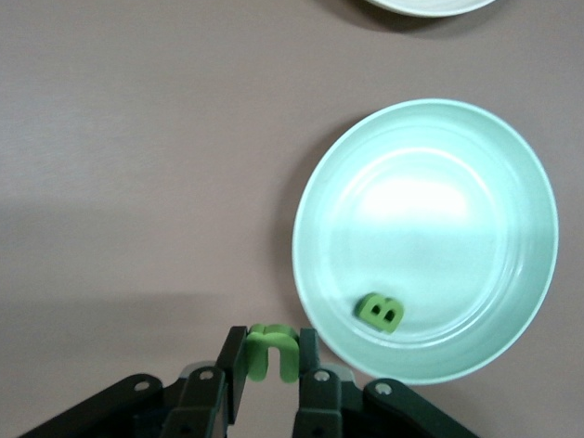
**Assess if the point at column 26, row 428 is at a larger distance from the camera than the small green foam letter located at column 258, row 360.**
Yes.

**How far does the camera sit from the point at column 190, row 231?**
24.8 cm.

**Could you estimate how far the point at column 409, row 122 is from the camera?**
25.1 cm.

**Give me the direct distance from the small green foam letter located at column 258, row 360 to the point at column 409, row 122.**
18.7 cm.

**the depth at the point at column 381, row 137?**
25.1 cm.

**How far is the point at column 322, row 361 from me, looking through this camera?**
26.9 cm.

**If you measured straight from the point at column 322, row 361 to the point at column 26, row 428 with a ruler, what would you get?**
20.6 cm.

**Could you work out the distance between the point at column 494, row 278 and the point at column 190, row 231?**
23.4 cm.

